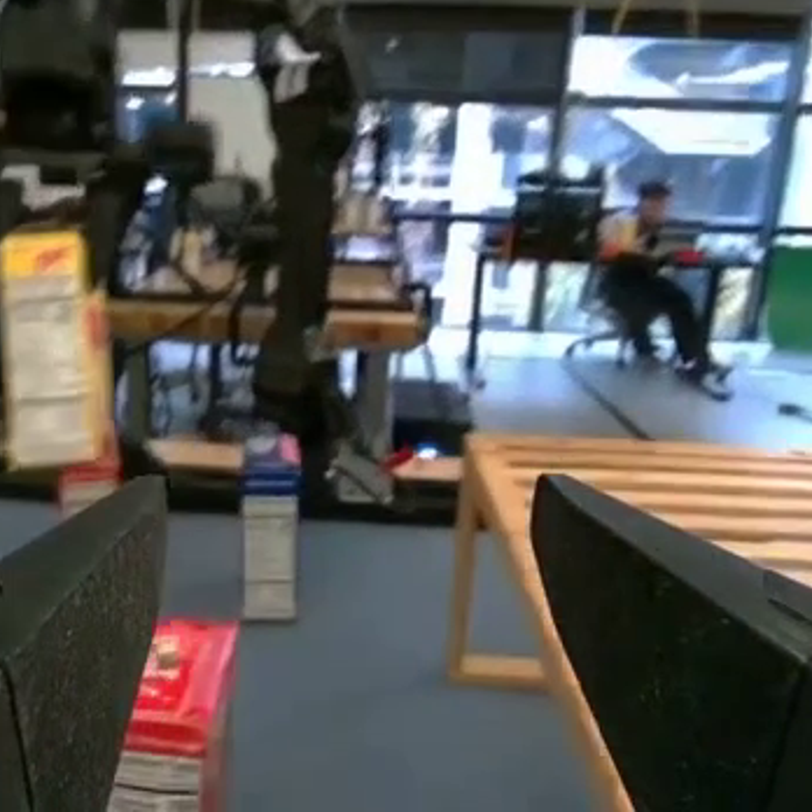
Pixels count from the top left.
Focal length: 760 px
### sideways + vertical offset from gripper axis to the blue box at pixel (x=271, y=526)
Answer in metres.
It's 0.029 m left and 0.223 m down in the gripper's frame.

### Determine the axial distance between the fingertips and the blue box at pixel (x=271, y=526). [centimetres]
36.8 cm along the approach axis.

